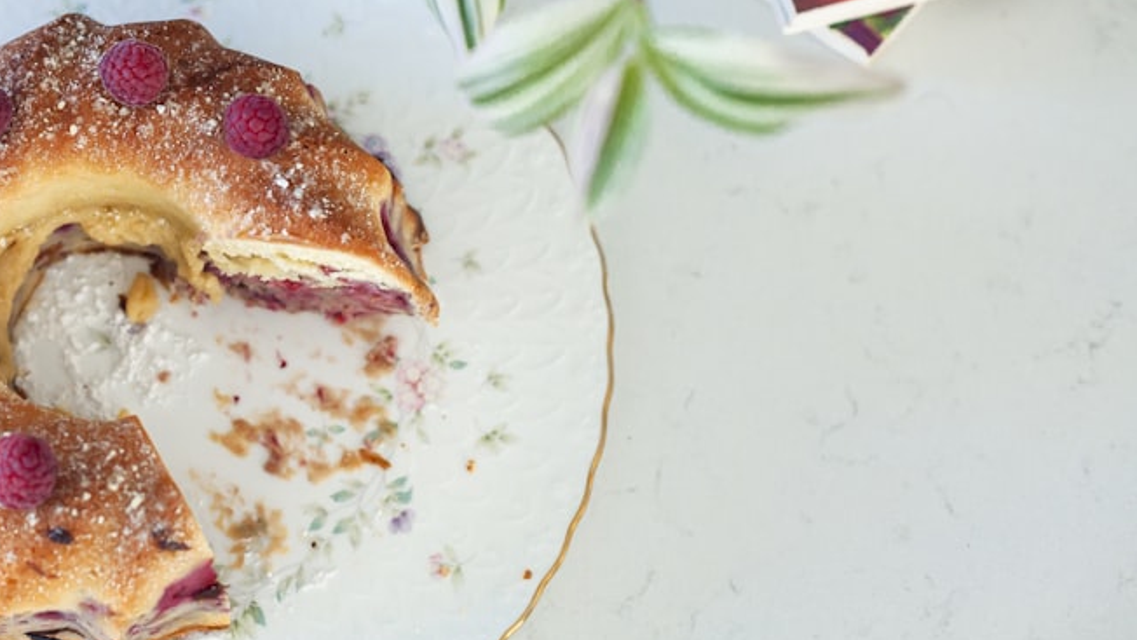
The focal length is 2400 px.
The direct distance between the striped leaf seen at (752, 79) and the spot at pixel (370, 86) works out to 304 mm.
The estimated depth of the striped leaf seen at (752, 79) from the camera is 609 mm.
The Euclidean distance from the spot at pixel (388, 27) to the spot at pixel (904, 339) measures 223 mm.
Seen from the camera, the spot at pixel (388, 27) lies at a depth of 905 mm.
The camera sees the spot at pixel (904, 339) at a depth of 885 mm.
The spot at pixel (370, 86) lies at roughly 901 mm from the camera.
